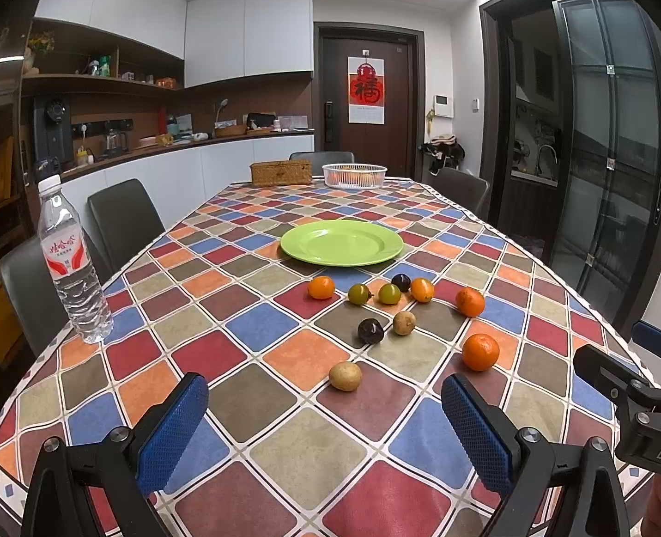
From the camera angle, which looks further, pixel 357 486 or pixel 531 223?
pixel 531 223

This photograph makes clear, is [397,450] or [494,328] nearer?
[397,450]

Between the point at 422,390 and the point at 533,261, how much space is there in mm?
447

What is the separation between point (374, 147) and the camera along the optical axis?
2.473 m

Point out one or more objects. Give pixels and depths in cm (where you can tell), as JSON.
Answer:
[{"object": "water bottle", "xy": [72, 267]}, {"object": "checkered tablecloth", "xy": [282, 447], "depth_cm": 18.2}, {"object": "wicker box", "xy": [281, 172], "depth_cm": 110.7}]

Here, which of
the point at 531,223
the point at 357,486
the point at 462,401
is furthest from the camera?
the point at 531,223

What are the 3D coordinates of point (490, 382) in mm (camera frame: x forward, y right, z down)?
(232, 159, 108)

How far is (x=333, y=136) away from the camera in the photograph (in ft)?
7.894

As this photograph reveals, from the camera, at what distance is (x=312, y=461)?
0.172m

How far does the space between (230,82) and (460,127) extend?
1.915 metres

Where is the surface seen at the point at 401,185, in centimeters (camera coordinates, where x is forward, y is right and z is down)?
(116.6, 30.3, -36.3)

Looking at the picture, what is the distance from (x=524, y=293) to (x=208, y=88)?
243.6 cm

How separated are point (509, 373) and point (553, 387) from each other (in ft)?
0.193

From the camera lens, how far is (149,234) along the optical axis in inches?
42.10

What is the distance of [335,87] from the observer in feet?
7.219

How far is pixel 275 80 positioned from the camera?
1.918m

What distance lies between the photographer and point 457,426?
8.7 centimetres

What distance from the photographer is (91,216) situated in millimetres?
790
